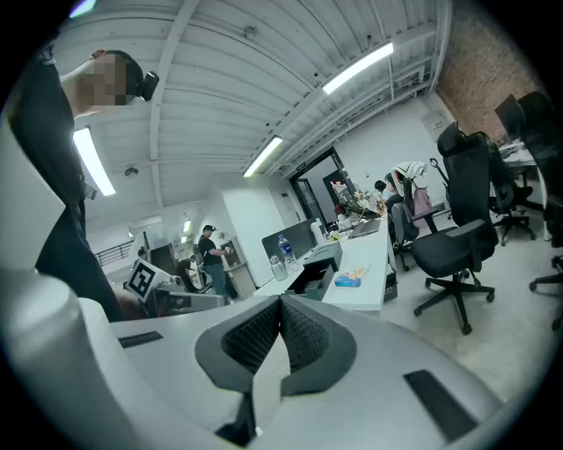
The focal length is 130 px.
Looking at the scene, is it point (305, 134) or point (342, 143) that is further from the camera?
point (342, 143)

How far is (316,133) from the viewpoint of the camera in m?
2.580

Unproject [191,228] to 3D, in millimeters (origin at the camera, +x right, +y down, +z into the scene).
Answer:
(-2658, 16, 3451)

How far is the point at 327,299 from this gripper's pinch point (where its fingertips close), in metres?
0.341

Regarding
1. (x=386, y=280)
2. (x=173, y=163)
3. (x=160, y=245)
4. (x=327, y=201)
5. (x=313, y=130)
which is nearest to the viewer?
(x=386, y=280)

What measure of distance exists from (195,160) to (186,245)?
2395mm

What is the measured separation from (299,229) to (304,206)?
3.572 m

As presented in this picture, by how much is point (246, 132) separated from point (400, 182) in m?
2.487

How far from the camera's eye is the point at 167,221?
3.030m

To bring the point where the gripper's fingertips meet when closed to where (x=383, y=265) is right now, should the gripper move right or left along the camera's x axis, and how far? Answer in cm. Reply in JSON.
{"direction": "right", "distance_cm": 35.4}

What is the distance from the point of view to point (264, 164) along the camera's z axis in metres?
3.316

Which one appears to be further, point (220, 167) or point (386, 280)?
point (220, 167)

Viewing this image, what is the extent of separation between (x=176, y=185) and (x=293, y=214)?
324.4 cm

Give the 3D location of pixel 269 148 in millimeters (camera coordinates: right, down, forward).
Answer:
(-226, -1409, 2148)

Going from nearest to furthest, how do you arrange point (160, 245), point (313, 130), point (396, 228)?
point (396, 228) → point (313, 130) → point (160, 245)

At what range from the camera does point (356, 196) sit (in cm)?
211.6

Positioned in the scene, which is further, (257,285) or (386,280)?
(257,285)

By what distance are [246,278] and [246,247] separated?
2.301ft

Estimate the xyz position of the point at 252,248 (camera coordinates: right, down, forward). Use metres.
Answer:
(-0.651, 0.442, 2.885)

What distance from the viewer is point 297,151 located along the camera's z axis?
10.228ft

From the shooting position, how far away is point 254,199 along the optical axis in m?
3.288

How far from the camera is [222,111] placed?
1433 millimetres

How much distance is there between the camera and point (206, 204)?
133.70 inches

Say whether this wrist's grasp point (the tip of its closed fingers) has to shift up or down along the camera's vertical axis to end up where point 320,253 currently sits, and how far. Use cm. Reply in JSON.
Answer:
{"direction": "down", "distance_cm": 7.5}

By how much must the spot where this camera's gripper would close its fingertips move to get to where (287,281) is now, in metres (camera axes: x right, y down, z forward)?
(0.032, 0.221, 0.549)

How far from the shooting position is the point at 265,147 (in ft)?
6.929

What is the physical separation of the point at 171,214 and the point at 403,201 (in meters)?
4.884
